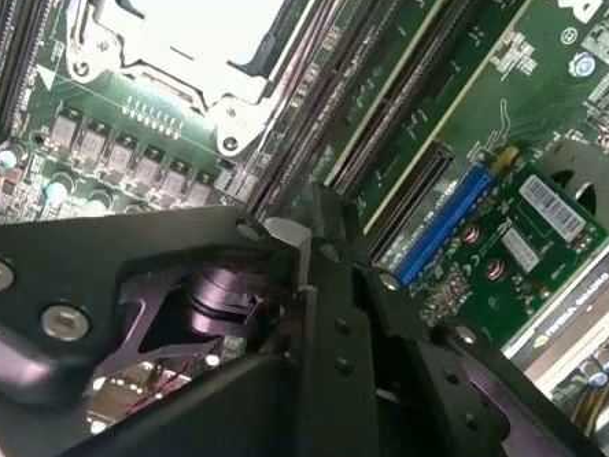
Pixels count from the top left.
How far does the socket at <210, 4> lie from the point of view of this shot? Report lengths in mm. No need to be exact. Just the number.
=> 169
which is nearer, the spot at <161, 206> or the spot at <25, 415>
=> spot at <25, 415>
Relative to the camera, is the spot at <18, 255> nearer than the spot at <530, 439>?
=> yes
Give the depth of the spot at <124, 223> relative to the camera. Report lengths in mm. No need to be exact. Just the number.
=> 99
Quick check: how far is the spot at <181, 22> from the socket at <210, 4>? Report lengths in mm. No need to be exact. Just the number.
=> 11
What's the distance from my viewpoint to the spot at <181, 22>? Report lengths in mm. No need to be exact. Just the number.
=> 171
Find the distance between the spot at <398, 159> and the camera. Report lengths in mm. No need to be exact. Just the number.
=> 184
